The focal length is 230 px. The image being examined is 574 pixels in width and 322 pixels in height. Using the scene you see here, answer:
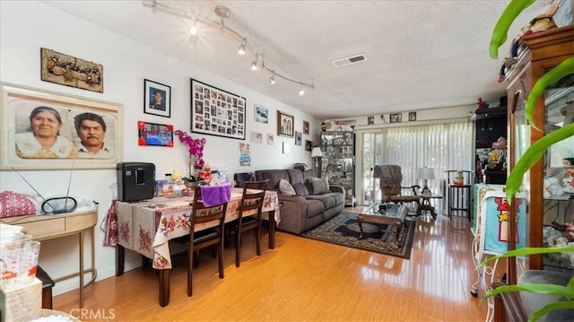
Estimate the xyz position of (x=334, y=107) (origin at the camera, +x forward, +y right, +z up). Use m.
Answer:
(5.21, 1.07, 1.21)

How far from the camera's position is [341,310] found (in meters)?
1.81

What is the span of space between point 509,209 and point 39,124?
334 centimetres

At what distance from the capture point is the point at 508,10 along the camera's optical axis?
0.41m

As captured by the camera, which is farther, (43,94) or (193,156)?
(193,156)

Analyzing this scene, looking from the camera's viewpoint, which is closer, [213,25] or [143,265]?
[213,25]

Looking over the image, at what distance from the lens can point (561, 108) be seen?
1.01 meters

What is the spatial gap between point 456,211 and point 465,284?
3492 millimetres

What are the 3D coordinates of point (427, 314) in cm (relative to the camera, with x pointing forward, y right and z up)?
(176, 106, -116)

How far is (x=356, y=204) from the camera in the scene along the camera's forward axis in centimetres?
601

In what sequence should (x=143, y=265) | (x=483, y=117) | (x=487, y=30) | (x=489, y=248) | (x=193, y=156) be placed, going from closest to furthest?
(x=489, y=248) → (x=487, y=30) → (x=143, y=265) → (x=193, y=156) → (x=483, y=117)

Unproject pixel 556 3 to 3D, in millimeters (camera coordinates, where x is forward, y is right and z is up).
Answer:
(1018, 1180, 691)

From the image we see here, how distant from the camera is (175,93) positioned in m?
2.83

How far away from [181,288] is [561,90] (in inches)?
110

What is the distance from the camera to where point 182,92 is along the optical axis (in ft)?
9.57

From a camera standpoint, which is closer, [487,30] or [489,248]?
[489,248]

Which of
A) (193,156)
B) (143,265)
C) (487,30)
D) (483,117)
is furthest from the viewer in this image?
(483,117)

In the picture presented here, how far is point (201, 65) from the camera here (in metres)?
3.01

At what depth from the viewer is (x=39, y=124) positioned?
6.21 feet

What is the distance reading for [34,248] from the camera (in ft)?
2.27

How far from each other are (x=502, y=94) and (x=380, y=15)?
373cm

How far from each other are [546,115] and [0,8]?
11.1ft

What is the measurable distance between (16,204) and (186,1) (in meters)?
1.92
